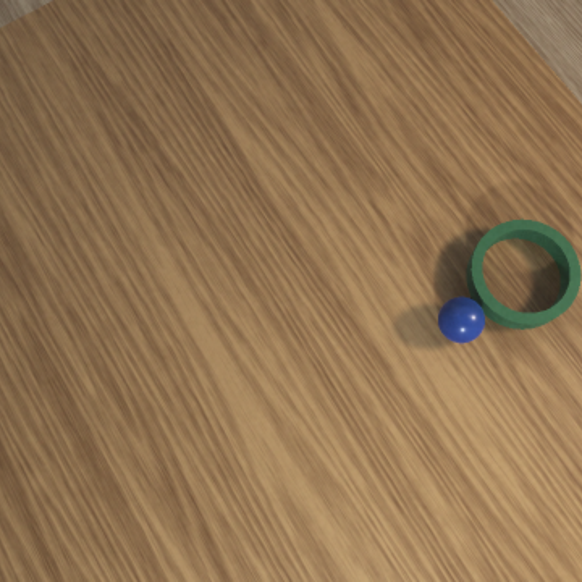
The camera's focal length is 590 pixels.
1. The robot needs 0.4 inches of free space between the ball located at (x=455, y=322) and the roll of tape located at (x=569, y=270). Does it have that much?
No
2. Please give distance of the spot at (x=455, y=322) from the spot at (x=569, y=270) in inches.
4.6
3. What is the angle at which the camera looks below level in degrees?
74
